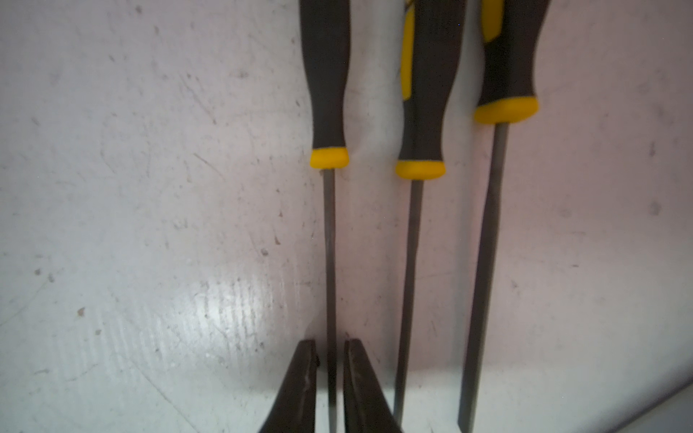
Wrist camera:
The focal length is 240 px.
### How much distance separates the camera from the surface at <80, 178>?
About 8.6 centimetres.

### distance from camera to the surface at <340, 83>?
About 7.0 centimetres.

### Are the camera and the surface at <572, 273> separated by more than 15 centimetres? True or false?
False.

